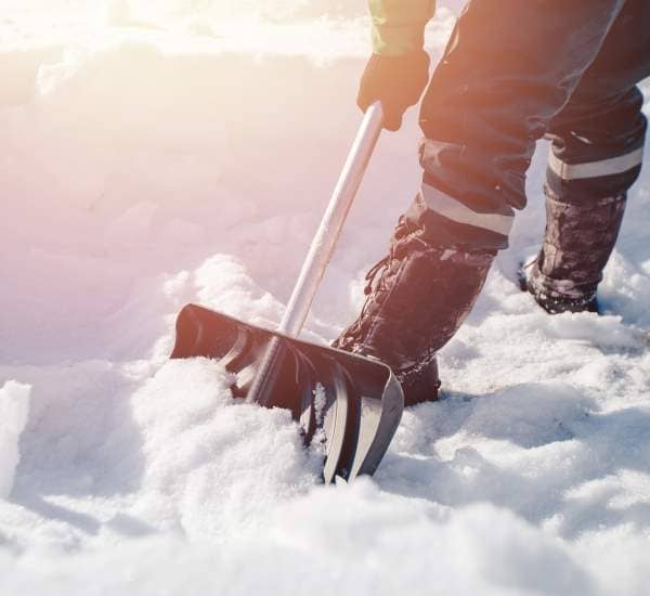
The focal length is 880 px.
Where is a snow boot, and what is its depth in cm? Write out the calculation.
Location: (415, 307)
Endpoints: (404, 402), (439, 246)
Span in pixels = √((439 − 404)² + (402 − 246)²) = 160 px
True span ≈ 29.7 cm
Depth = focal length × true span ÷ span in pixels = 880 × 29.7 ÷ 160 = 163.3 cm
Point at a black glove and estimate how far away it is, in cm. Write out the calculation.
Location: (393, 85)
Endpoints: (364, 111), (424, 51)
Span in pixels = √((424 − 364)² + (111 − 51)²) = 85 px
True span ≈ 16.4 cm
Depth = focal length × true span ÷ span in pixels = 880 × 16.4 ÷ 85 = 169.8 cm
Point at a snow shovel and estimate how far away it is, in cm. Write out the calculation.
Location: (304, 366)
Endpoints: (324, 480), (366, 113)
Span in pixels = √((366 − 324)² + (480 − 113)²) = 369 px
True span ≈ 66.2 cm
Depth = focal length × true span ÷ span in pixels = 880 × 66.2 ÷ 369 = 157.9 cm
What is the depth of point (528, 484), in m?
1.406
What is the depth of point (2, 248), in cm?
216.0
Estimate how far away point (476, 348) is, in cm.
197.3
